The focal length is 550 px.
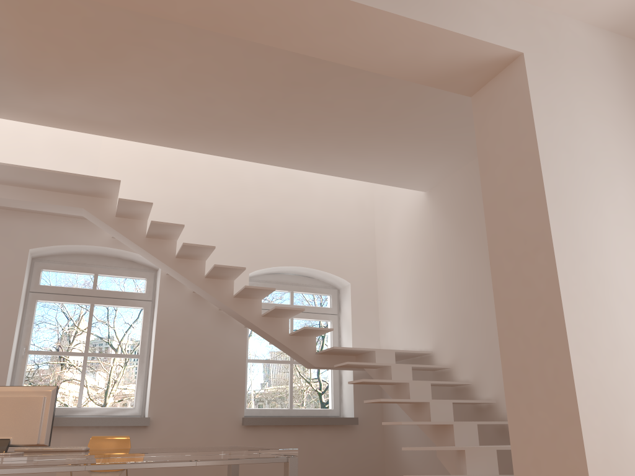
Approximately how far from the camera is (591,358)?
2732 millimetres

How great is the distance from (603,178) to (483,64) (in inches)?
38.6

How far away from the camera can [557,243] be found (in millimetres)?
2886

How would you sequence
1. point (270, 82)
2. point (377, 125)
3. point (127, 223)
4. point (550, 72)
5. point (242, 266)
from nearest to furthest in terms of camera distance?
point (550, 72) → point (270, 82) → point (377, 125) → point (127, 223) → point (242, 266)

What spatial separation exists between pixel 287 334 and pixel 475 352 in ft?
6.06

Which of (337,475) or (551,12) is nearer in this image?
(551,12)

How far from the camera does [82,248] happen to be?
19.3 feet

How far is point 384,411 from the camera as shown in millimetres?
6451

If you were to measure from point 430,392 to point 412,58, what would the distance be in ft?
9.61

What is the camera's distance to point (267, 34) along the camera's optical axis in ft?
10.2

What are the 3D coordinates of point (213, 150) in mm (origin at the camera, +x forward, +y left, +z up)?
(5217, 991, 832)

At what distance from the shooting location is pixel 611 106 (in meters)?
3.43

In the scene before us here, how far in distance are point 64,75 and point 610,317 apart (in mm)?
3972

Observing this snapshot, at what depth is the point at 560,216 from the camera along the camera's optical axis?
2955 millimetres

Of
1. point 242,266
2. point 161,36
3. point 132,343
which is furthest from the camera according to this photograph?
point 132,343

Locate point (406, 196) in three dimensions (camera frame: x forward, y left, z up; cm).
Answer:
(658, -106, 50)

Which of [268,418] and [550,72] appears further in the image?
[268,418]

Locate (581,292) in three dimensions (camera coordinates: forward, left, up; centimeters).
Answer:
(284, -137, -28)

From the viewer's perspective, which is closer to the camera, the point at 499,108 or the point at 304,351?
the point at 499,108

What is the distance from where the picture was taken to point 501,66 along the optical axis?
11.1 feet

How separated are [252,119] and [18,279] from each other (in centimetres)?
288

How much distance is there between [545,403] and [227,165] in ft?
15.9

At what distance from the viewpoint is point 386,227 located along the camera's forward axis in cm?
695
